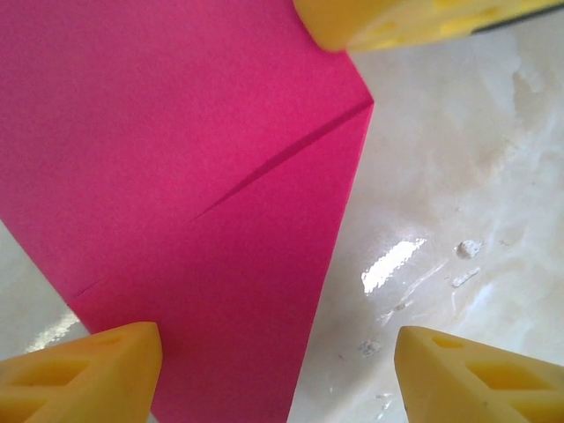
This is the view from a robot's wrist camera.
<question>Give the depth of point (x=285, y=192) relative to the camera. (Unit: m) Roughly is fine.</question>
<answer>0.10 m.</answer>
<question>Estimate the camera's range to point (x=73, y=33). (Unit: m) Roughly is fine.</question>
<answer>0.09 m.</answer>
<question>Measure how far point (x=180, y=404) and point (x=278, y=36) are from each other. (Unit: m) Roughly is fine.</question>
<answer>0.11 m.</answer>
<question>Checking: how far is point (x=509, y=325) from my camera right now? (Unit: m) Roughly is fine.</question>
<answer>0.12 m.</answer>
